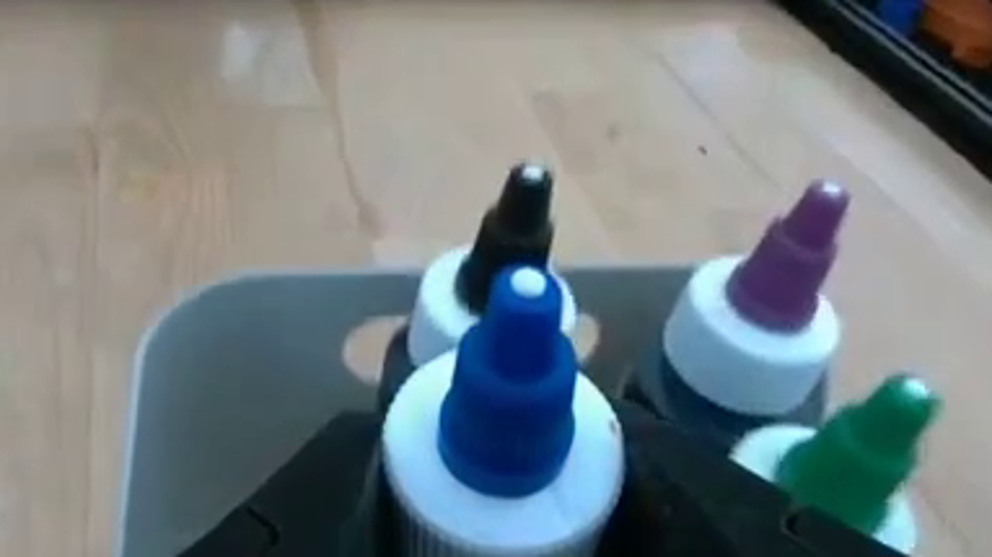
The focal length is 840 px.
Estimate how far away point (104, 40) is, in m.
0.382
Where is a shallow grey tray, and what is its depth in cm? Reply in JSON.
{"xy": [187, 428], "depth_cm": 16.2}
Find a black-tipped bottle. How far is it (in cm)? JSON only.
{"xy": [506, 247], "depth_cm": 13.0}
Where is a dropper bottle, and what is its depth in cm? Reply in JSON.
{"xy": [503, 454], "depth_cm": 8.1}
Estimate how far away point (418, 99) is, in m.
0.378
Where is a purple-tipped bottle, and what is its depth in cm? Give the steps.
Pixel: (775, 312)
Opposite edges: (693, 270), (833, 348)
Apparent size = sqrt((833 - 693)**2 + (348 - 270)**2) = 160 px
Actual size ~ 2.6 cm
Distance from the camera = focal length * actual size / apparent size = 840 * 2.6 / 160 = 13.7 cm
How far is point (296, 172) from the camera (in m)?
0.328
